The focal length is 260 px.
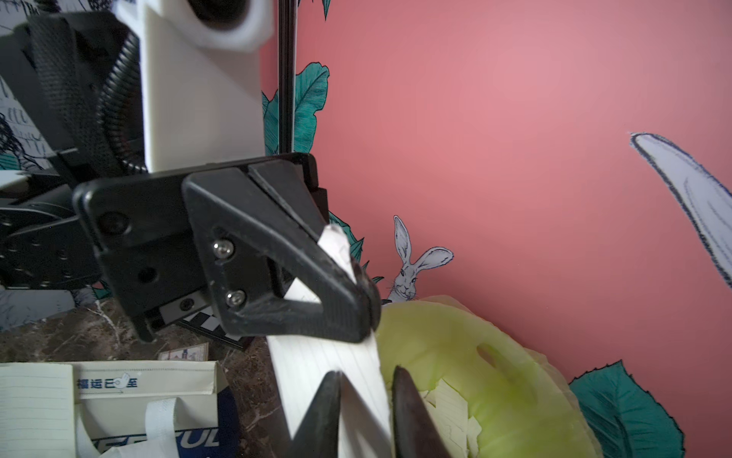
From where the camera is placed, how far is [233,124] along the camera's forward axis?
119 millimetres

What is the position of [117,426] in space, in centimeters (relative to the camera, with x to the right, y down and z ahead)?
(-26.8, 19.4, 28.0)

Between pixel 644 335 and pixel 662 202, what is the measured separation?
0.591ft

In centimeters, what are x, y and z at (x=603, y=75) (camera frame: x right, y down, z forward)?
(32.3, -19.9, 34.3)

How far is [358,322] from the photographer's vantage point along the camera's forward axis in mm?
74

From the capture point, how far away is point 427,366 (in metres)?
0.425

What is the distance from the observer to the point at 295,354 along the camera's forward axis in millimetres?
112

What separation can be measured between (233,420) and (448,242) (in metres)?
0.480

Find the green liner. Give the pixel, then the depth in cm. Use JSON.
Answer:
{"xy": [475, 357], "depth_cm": 37.8}

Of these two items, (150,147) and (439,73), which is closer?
(150,147)

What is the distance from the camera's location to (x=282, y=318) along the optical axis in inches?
3.72

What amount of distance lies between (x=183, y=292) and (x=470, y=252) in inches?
19.98

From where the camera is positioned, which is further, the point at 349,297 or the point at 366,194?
the point at 366,194

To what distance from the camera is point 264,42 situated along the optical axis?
9.9 cm

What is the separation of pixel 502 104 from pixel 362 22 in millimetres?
355

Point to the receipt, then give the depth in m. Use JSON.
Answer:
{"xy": [317, 368], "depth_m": 0.103}

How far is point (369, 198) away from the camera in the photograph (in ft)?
2.200

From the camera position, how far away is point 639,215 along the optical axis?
0.349 metres
